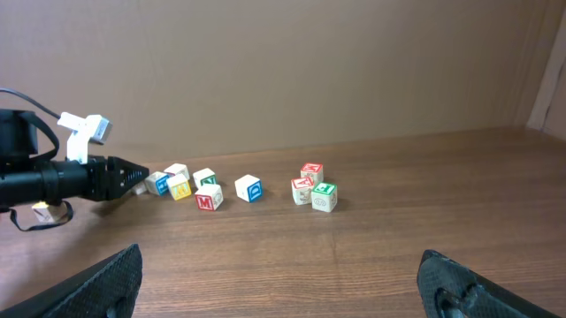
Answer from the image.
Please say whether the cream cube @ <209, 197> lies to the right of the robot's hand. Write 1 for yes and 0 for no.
0
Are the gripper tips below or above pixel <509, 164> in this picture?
The gripper tips appear below pixel <509, 164> in the picture.
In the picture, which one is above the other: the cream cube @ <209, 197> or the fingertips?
The cream cube @ <209, 197> appears above the fingertips in the picture.
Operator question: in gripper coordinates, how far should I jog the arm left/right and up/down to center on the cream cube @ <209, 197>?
Go 11.1 centimeters to the left and 16.6 centimeters down.
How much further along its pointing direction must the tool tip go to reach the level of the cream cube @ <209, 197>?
30.4 centimeters or so.
